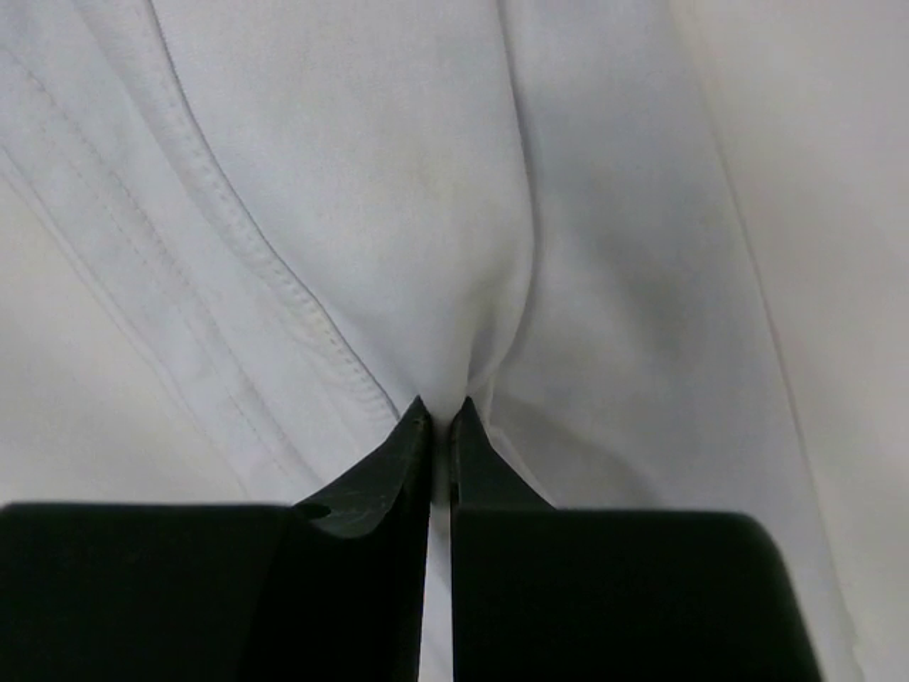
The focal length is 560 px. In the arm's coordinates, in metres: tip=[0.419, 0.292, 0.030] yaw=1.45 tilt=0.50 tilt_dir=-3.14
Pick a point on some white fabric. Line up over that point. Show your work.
White fabric: at (333, 212)
Where the gripper would land: (450, 387)
Offset right in the image ~ -0.028 m
Offset up in the image ~ 0.051 m
Image right, in the arm's axes = (cos(yaw), sin(yaw)) = (cos(1.45), sin(1.45)) = (0.121, 0.993)
Image up, in the arm's axes = (-sin(yaw), cos(yaw)) = (-0.993, 0.121)
Move = offset right * image right + offset up * image up = -0.028 * (0.121, 0.993) + 0.051 * (-0.993, 0.121) = (-0.054, -0.022) m
Target = tip + move = (0.419, 0.292) + (-0.054, -0.022) = (0.365, 0.270) m
Distance to move = sqrt((-0.054)**2 + (-0.022)**2) = 0.058 m
Lined up to begin with (within 0.02 m)? 0.058 >= 0.02, so no
